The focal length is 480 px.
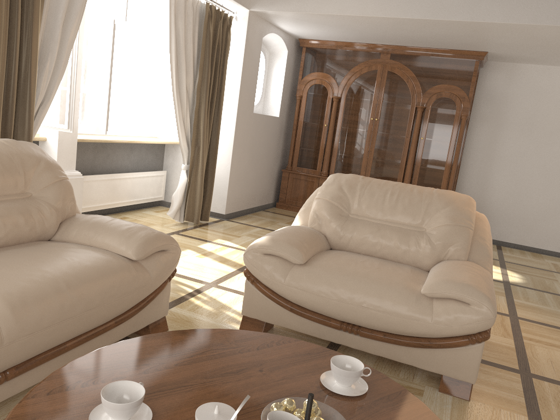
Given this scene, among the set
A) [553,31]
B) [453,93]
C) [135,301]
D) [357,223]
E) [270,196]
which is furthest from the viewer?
[270,196]

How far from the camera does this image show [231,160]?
5456mm

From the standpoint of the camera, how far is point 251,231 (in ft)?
17.0

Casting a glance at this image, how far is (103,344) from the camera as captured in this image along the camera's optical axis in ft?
7.02

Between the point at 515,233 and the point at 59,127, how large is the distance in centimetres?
545

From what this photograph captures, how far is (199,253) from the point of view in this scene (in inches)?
161

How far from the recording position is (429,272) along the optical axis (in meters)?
2.64

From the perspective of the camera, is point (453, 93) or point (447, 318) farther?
point (453, 93)

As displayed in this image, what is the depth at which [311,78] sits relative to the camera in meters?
6.47

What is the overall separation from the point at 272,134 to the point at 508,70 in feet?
10.1

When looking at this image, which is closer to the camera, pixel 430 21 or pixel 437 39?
pixel 430 21

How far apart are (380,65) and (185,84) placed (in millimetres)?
2711

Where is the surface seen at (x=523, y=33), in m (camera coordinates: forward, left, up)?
(4.55, -2.28, 1.66)

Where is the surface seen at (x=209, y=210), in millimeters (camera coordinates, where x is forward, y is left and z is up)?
(5292, 773, -9)

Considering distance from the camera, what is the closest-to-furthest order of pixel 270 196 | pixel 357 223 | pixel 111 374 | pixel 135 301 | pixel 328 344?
pixel 111 374, pixel 135 301, pixel 328 344, pixel 357 223, pixel 270 196

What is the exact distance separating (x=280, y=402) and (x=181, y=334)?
21.8 inches

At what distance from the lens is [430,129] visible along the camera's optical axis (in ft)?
19.7

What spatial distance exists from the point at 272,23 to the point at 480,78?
276 centimetres

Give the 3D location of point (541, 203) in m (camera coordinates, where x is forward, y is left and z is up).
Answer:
(6.11, -3.30, 0.08)

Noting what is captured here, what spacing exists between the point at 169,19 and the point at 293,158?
9.38 feet

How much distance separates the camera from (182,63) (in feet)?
14.9

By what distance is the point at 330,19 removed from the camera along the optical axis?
5080mm

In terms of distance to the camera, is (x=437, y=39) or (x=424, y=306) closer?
(x=424, y=306)
